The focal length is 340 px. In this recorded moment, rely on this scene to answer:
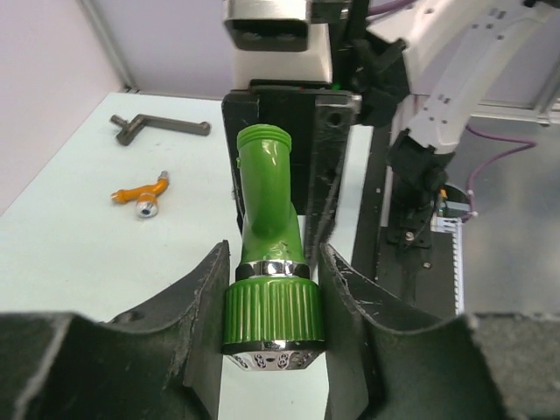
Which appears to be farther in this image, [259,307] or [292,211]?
[292,211]

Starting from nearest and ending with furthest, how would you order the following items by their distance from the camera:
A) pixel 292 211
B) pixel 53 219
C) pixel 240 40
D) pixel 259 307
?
pixel 259 307 → pixel 292 211 → pixel 240 40 → pixel 53 219

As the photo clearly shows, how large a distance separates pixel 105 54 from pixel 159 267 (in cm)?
63.8

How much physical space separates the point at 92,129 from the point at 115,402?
3.083 feet

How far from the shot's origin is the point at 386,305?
8.2 cm

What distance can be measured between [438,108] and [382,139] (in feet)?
0.87

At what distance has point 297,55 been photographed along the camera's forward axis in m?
0.19

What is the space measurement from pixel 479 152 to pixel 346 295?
2.315 feet

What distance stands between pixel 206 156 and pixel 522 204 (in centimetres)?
61.0

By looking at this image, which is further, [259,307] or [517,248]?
[517,248]

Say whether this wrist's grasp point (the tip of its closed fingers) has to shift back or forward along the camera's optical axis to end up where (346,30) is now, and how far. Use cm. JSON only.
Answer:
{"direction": "forward", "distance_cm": 11.0}

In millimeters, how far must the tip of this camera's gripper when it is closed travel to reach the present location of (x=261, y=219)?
28

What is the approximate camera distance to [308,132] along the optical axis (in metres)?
0.20

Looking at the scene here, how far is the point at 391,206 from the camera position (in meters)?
0.60

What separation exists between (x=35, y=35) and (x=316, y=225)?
81.0 cm

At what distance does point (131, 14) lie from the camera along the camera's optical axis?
0.80 metres

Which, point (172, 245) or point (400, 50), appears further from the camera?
point (172, 245)

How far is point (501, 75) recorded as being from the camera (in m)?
0.70

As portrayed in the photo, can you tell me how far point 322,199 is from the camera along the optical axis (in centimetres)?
21.2

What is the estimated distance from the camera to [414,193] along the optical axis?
1.855 ft

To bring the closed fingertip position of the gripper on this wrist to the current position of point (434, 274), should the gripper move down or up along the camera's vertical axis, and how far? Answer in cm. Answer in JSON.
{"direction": "down", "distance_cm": 7.7}

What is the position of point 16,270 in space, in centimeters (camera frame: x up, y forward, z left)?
(-10.4, 60.6, 47.8)

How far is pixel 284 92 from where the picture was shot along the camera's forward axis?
0.19 m

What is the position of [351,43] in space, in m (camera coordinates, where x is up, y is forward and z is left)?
(0.133, 0.268, -0.054)

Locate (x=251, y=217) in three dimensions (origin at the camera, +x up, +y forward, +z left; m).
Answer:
(-0.002, 0.129, 0.012)

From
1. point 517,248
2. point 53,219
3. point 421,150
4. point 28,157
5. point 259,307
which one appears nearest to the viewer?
point 259,307

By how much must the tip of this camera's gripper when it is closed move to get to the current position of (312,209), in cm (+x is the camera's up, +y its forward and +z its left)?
(2.0, 6.4, -2.0)
